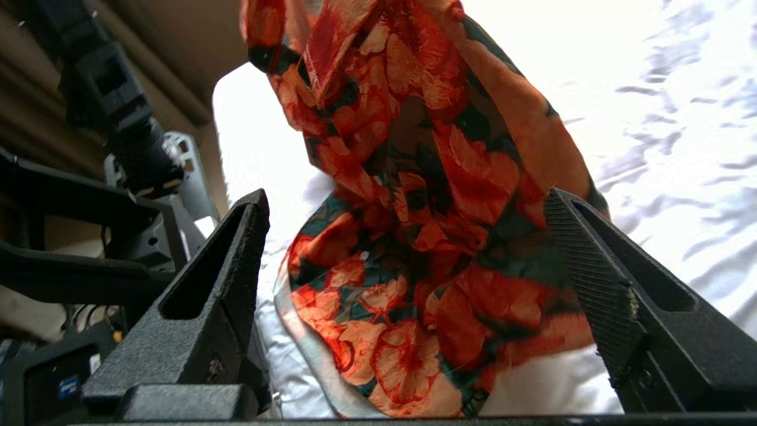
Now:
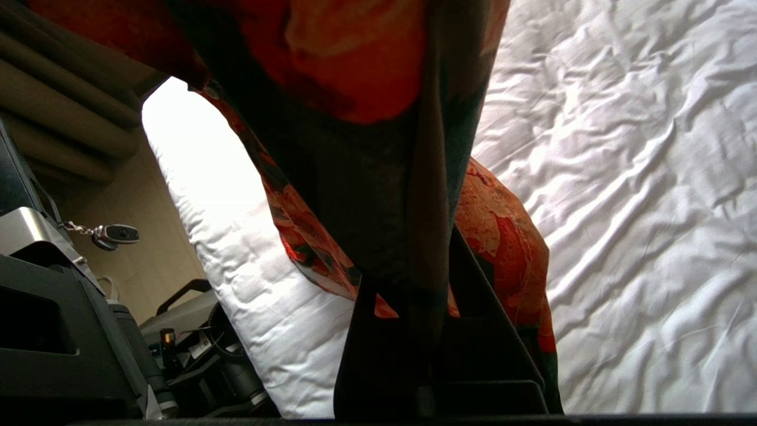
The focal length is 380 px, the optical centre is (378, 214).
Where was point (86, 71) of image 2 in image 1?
[174, 63]
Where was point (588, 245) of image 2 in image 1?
[718, 295]
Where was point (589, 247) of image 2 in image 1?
[720, 297]
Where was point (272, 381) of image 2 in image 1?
[286, 394]
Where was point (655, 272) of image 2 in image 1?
out of view
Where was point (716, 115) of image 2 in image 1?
out of view
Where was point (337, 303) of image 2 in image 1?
hidden
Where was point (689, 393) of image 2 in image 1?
out of view
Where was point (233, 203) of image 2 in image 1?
[286, 185]
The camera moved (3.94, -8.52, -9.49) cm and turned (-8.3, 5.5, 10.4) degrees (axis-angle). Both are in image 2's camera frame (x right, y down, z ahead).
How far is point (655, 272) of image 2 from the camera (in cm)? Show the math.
Match in image 1: out of view, so can't triangulate
Depth by eye: about 54.6 cm
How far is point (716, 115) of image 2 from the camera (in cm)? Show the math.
Match in image 1: out of view, so can't triangulate
Depth by eye: about 59.1 cm
